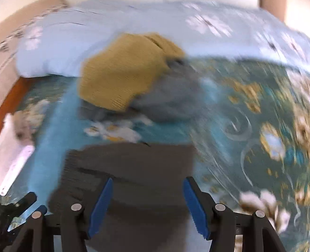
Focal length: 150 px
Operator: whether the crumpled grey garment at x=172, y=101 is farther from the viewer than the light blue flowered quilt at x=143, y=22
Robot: no
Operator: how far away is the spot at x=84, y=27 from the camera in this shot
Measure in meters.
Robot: Roughly 0.56 meters.
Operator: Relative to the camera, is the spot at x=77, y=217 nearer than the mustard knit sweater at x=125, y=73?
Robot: yes
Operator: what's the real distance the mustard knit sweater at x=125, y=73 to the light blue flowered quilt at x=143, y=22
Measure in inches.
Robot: Approximately 20 inches.
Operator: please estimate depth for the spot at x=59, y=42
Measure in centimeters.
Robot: 54 centimeters, roughly.
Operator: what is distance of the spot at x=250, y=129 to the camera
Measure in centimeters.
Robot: Depth: 28 centimeters.
